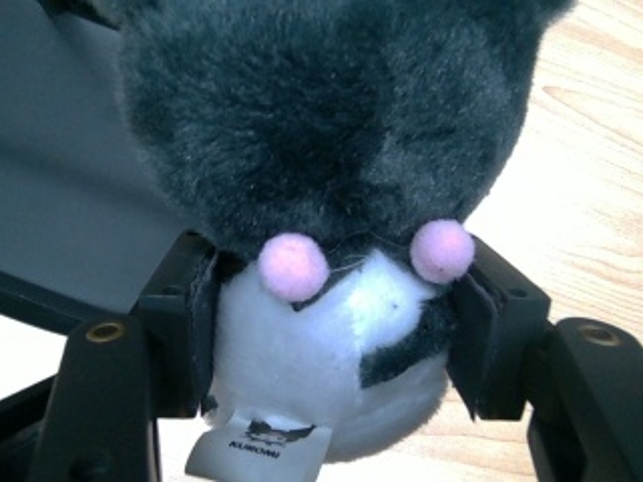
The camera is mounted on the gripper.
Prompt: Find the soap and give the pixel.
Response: I can't spot any soap.

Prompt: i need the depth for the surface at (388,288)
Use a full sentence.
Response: The camera is separated from the surface at (388,288) by 77 millimeters.

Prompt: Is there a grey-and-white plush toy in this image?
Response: yes

